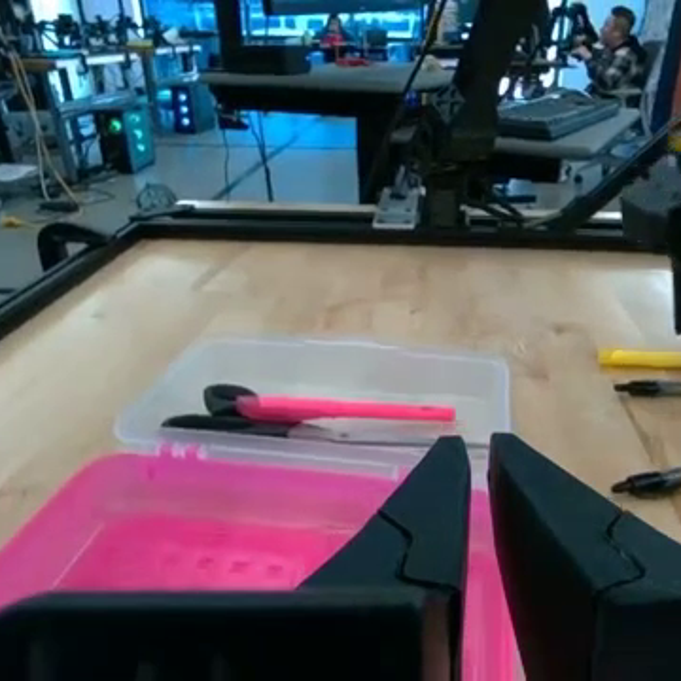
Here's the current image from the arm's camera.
Ignoring the half of the frame that the part of the pink tray near x=156, y=523 is missing from, which half remains to look at, right or left?
Left.
A curtain drawn across the picture starting from the left side would cover which first, the yellow pen near x=613, y=358 or the pink pen near x=265, y=407?
The pink pen.
If a sheet were pulled sideways across the picture so it covered the yellow pen near x=613, y=358 before the pink pen near x=265, y=407, which side would it come from, right or left?
Right.
